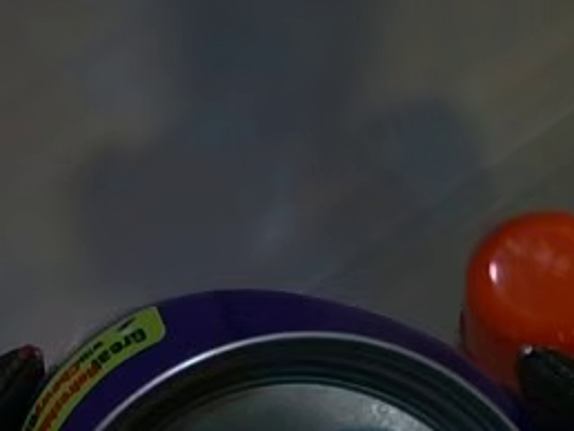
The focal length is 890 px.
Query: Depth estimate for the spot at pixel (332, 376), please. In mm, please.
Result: 80 millimetres
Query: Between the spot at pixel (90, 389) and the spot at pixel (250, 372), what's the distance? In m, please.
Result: 0.015 metres
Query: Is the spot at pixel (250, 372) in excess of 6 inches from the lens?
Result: Nope
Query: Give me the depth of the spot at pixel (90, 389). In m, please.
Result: 0.080 metres
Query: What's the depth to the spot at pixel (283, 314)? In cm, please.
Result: 8.3 centimetres
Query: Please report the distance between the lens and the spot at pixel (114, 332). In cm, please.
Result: 8.8 centimetres
